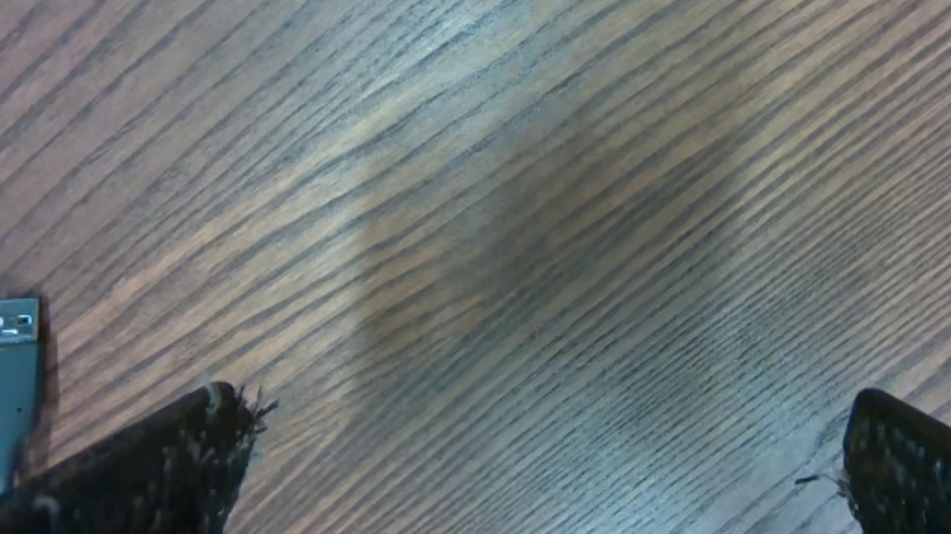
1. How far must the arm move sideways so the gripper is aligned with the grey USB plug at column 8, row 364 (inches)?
I need to move sideways to line up with the grey USB plug at column 8, row 364, and the move is 6.3 in left.
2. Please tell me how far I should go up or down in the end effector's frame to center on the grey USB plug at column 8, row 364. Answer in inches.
The up/down offset of the grey USB plug at column 8, row 364 from the tool axis, in gripper coordinates, is 1.8 in down.
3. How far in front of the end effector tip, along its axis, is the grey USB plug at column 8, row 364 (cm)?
Depth-wise, along the approach, the grey USB plug at column 8, row 364 lies in front of the fingers by 6.5 cm.
